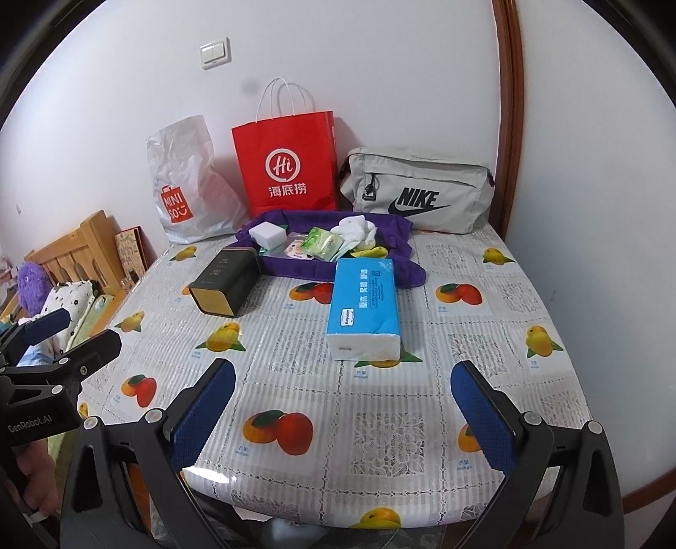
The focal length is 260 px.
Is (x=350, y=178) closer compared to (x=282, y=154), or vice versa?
(x=282, y=154)

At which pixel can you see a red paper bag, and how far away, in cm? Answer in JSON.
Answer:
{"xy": [287, 163], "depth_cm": 55.0}

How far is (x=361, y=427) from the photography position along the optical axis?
25.9cm

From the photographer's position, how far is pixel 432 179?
20.72 inches

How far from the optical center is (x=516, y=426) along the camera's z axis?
6.0cm

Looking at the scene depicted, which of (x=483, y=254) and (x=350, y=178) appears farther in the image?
(x=350, y=178)

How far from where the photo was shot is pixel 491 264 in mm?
470

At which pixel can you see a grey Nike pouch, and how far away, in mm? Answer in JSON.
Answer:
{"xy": [418, 192], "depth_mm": 533}

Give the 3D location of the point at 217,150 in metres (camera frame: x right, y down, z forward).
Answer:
(-0.370, -0.403, 0.623)

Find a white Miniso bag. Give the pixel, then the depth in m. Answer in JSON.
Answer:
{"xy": [186, 182], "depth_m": 0.488}

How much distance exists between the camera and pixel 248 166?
556 mm

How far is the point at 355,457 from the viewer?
23.0 cm

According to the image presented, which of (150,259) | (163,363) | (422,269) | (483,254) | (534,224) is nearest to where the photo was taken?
(163,363)

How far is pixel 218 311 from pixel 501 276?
52.4cm

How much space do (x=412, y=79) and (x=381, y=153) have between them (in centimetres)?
26.3

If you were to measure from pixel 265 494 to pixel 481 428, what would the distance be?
9.60 inches

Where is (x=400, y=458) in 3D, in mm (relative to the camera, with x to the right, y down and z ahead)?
(59, 179, 224)

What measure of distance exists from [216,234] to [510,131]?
2.819 feet

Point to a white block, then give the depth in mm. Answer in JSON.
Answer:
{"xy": [267, 234], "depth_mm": 522}

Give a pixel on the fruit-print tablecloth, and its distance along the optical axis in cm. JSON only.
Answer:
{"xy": [380, 380], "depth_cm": 30.3}

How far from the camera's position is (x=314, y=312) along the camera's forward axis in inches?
16.02

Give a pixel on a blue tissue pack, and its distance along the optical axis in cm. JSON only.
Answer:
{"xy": [366, 306], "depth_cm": 32.3}

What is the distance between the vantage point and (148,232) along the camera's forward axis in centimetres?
78.6
